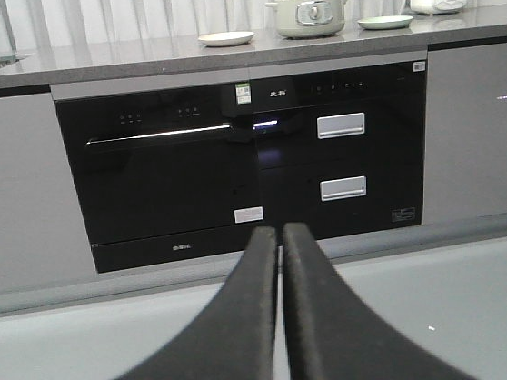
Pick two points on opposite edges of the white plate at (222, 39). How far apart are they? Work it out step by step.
True span ≈ 17.3 cm
Edge pixels: (199, 40), (251, 38)
Apparent span = √((251 - 199)² + (40 - 38)²) = 52 px
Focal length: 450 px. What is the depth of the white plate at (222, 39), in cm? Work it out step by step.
Depth = focal length · true span / apparent span = 450 · 17.3 / 52 = 149.7 cm
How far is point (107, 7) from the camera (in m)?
1.878
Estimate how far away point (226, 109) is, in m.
1.439
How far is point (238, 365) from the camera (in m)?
0.062
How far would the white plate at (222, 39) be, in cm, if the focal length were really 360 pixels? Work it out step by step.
Depth = focal length · true span / apparent span = 360 · 17.3 / 52 = 119.8 cm
